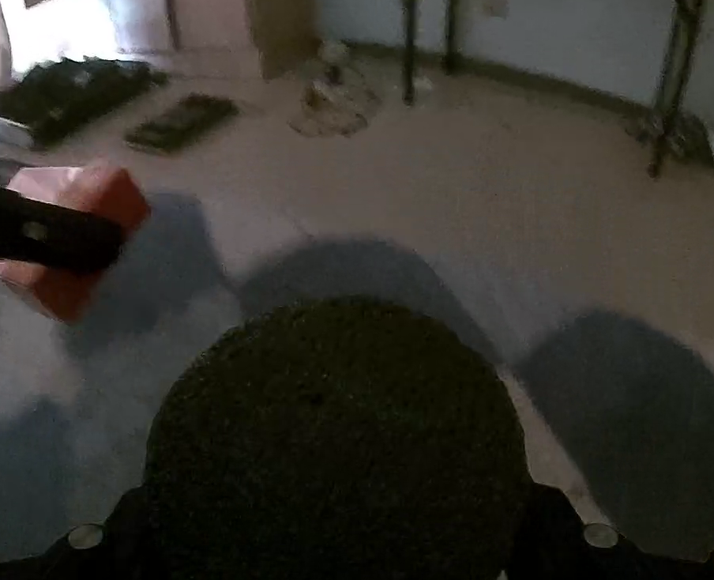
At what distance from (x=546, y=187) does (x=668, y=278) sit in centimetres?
45.2

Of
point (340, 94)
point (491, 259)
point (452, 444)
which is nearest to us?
point (452, 444)

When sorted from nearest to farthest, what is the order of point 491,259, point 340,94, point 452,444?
point 452,444 < point 491,259 < point 340,94

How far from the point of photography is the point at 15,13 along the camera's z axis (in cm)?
175.8

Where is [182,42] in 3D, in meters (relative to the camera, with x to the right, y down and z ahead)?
(-0.736, -1.062, 1.859)

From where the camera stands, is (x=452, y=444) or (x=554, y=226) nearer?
(x=452, y=444)

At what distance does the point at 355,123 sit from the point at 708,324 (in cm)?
127.1

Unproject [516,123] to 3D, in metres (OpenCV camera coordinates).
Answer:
(0.559, -0.585, 1.632)

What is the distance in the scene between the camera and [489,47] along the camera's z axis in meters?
1.817

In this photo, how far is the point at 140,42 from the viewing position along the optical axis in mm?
1940

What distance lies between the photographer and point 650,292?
1.125 metres

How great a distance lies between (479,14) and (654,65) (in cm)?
71.4

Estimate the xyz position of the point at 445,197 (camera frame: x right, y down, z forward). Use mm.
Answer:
(251, -260, 1384)

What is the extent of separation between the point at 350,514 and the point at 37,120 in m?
2.046

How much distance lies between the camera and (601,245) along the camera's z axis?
4.067 feet

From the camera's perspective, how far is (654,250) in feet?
3.974

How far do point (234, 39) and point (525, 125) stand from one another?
3.757 ft

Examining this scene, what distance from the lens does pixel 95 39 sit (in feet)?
6.711

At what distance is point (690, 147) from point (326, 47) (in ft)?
5.036

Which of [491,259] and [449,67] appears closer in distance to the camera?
[491,259]

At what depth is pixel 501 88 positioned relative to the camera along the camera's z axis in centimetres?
180.0

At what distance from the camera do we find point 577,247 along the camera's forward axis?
1238 millimetres
